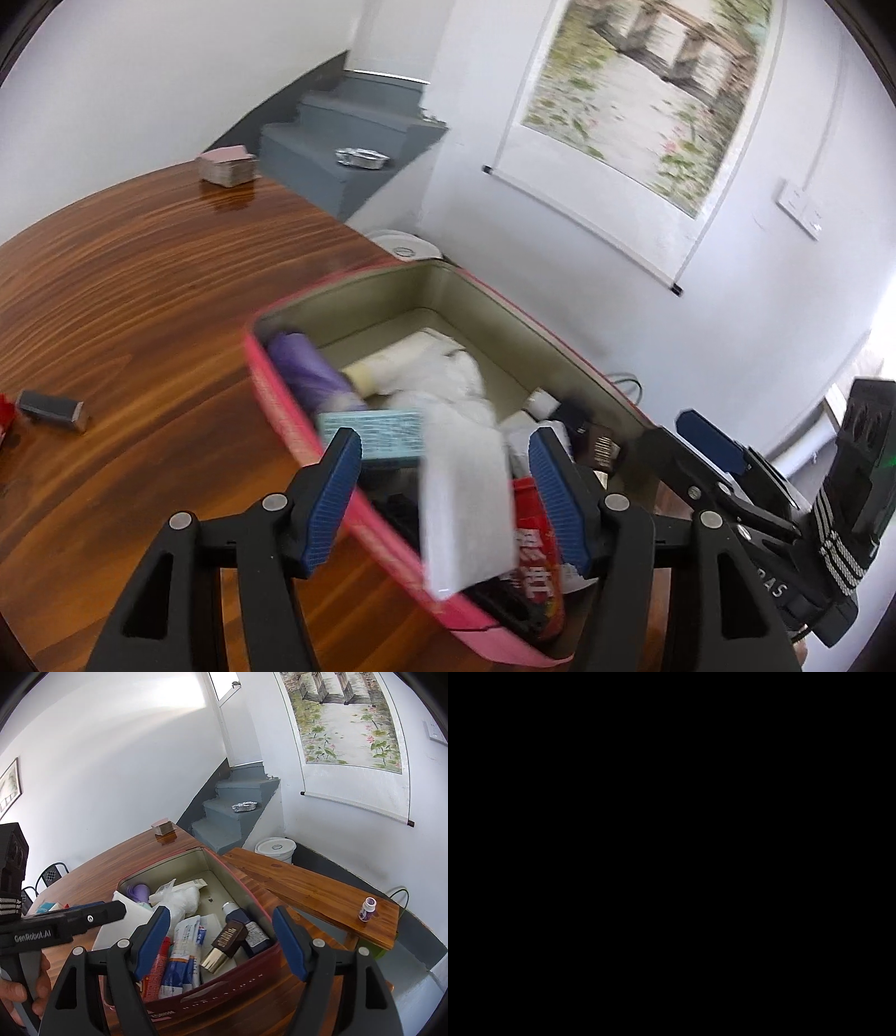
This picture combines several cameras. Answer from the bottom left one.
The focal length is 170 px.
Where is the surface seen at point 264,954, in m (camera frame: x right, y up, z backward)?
(0.032, -0.067, -0.112)

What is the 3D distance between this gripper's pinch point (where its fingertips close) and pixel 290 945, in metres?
0.06

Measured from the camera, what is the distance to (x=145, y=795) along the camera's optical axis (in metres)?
1.71

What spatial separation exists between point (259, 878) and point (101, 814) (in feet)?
6.02

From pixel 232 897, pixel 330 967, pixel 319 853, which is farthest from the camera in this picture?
pixel 319 853

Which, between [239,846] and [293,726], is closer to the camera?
[293,726]

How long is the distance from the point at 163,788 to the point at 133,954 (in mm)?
2015

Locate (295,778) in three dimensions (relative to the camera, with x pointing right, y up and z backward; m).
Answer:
(0.531, 0.613, -1.041)

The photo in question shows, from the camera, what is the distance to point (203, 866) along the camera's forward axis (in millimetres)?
340

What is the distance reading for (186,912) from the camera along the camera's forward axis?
0.23 m

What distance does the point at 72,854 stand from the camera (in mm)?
1549

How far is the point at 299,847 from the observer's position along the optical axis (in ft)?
4.26

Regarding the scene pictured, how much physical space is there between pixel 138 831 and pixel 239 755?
146.5 centimetres

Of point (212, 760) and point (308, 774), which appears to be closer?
point (308, 774)

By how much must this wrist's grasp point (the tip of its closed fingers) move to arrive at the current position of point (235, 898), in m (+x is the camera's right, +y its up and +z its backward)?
(0.020, -0.017, -0.124)

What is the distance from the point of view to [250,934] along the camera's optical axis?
171 millimetres

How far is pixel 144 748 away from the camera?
1.46 m

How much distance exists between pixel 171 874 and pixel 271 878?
21.95 inches

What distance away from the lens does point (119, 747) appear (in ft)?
4.38

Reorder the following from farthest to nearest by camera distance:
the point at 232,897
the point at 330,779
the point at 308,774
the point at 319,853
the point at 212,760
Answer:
1. the point at 212,760
2. the point at 319,853
3. the point at 308,774
4. the point at 330,779
5. the point at 232,897

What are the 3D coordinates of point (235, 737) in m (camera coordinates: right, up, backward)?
(0.165, 1.429, -1.574)

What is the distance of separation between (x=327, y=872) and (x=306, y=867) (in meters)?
0.23

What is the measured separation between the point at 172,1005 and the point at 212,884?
0.22m

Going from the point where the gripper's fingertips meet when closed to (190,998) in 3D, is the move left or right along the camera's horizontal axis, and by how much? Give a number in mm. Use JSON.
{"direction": "left", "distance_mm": 23}

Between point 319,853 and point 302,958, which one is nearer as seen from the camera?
point 302,958

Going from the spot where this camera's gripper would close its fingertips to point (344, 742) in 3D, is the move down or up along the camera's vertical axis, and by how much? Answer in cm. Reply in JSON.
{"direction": "up", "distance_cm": 66.1}

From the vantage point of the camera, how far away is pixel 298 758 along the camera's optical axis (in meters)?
0.91
